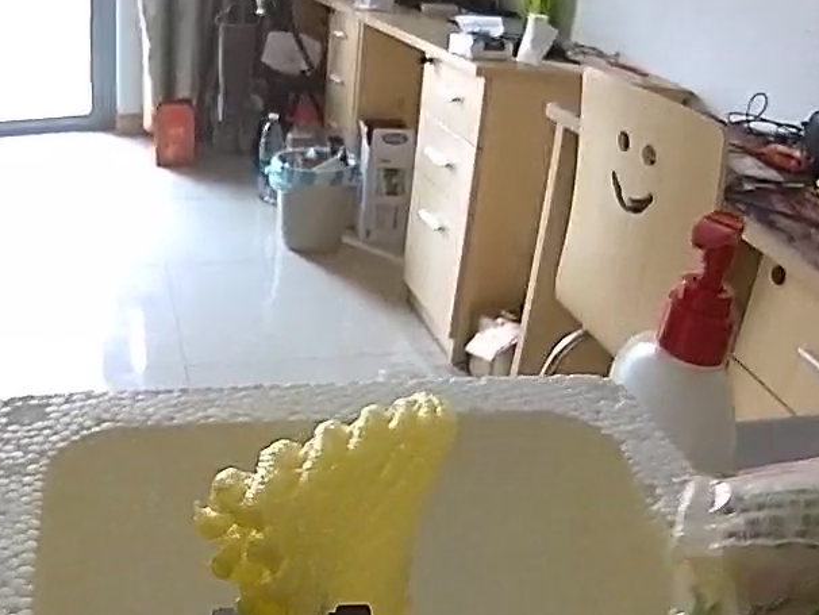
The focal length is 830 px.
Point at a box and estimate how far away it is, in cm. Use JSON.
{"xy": [383, 145], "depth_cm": 241.5}
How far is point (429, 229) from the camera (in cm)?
203.4
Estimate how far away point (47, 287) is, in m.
2.30
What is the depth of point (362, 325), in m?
2.21
